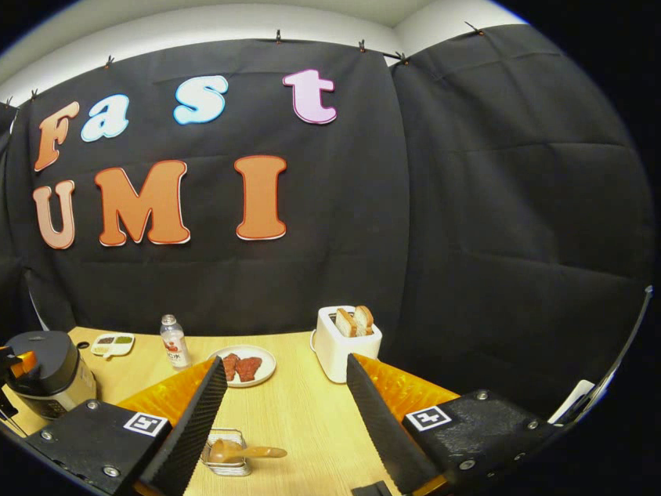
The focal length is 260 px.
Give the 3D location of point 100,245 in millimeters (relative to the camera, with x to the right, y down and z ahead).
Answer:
(-795, -11, 595)

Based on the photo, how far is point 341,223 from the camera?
84.0cm

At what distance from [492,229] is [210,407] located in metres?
0.81

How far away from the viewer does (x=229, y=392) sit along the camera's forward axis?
470 millimetres

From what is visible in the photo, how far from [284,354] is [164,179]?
732 mm

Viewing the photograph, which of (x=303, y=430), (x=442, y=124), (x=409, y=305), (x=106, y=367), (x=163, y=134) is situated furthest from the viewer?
(x=409, y=305)

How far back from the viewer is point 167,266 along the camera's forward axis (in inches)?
27.06

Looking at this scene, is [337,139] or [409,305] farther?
[409,305]

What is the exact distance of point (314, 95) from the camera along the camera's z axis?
2.443 feet

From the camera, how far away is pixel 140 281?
66.4 centimetres

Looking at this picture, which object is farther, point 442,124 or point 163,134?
point 442,124

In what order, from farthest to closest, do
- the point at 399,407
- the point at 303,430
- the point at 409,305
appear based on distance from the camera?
the point at 409,305 > the point at 303,430 > the point at 399,407

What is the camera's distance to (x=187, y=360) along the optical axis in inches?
21.21

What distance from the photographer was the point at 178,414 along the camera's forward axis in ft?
0.22

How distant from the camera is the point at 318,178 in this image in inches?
31.20

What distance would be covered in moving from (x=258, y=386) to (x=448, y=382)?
0.68 m

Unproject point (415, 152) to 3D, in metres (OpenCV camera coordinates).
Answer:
(0.353, -0.420, 0.882)

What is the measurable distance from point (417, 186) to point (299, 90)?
59.2 centimetres

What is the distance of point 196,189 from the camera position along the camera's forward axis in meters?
0.67

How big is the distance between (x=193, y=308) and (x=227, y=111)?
777 millimetres

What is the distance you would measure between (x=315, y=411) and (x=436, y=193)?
0.84 m

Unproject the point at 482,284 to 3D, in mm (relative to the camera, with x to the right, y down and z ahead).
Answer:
(491, 127, 680)

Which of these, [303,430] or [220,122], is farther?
[220,122]
